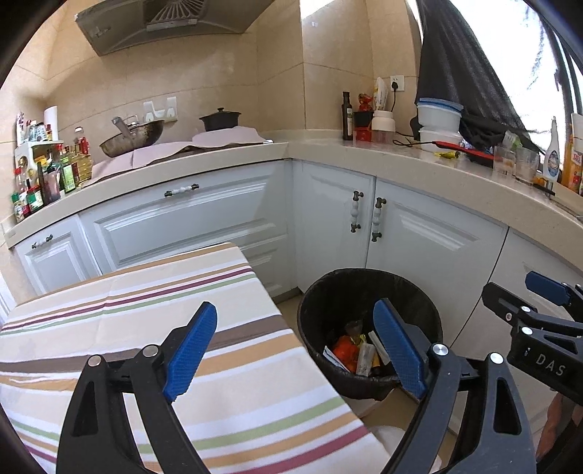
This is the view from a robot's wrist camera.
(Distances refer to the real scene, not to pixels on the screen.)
- How far is the spot at [183, 158] located from the spot at [176, 362]?
- ~68.8 centimeters.
- Say the depth of the spot at [122, 263].
- ~62.3 centimeters.
- How far into the scene is the spot at [146, 149], counting from the camera?
- ~62.9 centimeters.
- Tell me the distance from the viewpoint to the spot at [176, 362].
- ~6.6 centimeters.
